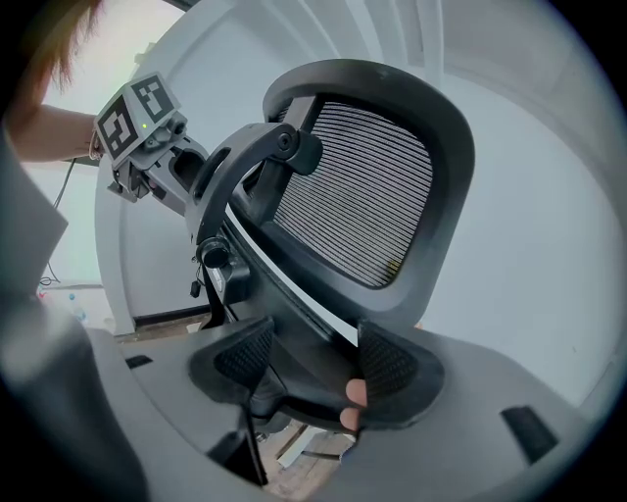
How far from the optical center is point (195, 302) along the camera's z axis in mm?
811

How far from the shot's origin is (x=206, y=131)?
380 millimetres

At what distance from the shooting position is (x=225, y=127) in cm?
41.8

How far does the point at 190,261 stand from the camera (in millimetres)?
640

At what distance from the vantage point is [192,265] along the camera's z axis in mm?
656

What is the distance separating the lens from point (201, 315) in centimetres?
91.6
